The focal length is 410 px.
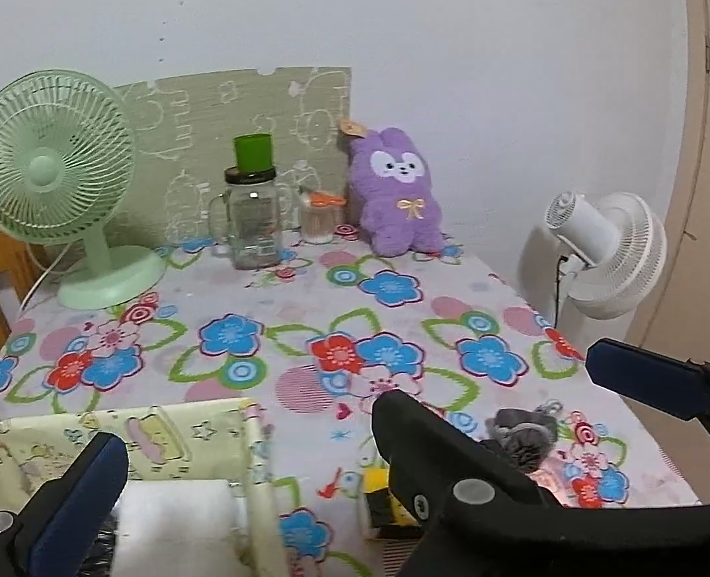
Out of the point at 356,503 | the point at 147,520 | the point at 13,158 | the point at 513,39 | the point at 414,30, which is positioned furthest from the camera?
the point at 513,39

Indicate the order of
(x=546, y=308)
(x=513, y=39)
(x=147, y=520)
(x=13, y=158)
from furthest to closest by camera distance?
(x=546, y=308), (x=513, y=39), (x=13, y=158), (x=147, y=520)

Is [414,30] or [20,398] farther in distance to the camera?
[414,30]

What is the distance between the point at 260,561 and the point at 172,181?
60.2 cm

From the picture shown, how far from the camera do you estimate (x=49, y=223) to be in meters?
0.368

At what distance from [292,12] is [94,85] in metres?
0.349

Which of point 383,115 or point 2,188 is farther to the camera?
point 383,115

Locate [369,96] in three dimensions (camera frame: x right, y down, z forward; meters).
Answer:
(0.033, -0.328, 0.644)

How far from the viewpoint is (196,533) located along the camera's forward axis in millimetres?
176

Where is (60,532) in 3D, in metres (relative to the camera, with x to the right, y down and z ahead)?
(-0.061, 0.052, 0.058)

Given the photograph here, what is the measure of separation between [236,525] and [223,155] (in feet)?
1.869

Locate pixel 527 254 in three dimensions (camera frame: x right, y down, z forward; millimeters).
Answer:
(426, -87, 934)

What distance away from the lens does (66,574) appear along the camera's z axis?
54 millimetres

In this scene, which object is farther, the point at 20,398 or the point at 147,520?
the point at 20,398

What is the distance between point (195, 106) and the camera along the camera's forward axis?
0.559 meters

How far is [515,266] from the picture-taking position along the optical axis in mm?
938

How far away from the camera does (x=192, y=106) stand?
558 millimetres

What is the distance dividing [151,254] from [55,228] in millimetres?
192

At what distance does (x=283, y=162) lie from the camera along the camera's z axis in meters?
0.654

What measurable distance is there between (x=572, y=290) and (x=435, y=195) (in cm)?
36.4

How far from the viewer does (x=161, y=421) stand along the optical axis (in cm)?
21.0

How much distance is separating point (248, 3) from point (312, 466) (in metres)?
0.634

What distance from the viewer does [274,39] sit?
0.549 m
